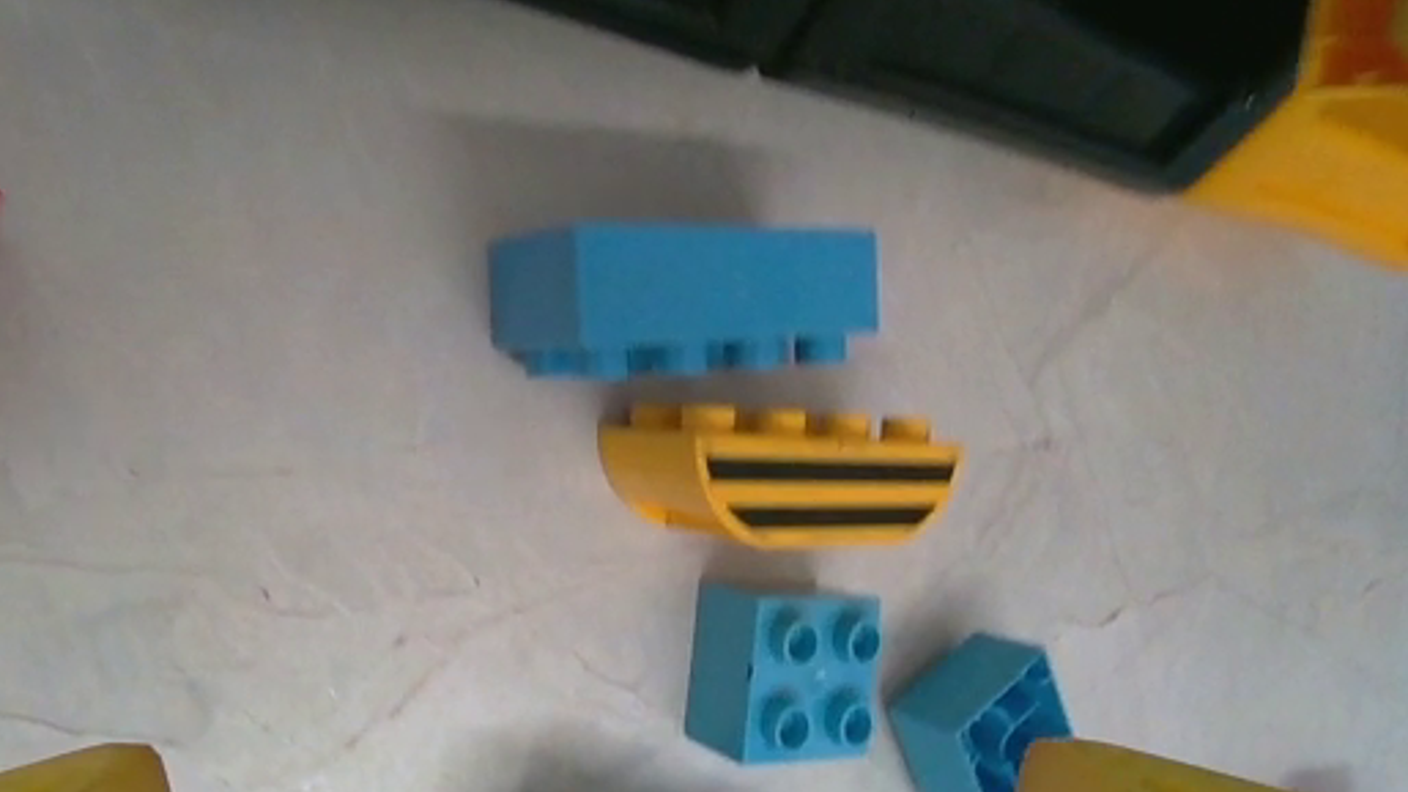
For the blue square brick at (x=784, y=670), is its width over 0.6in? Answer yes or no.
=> yes
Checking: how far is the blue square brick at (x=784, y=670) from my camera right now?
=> about 8.0in
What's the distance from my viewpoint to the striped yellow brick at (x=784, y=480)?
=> about 7.3in
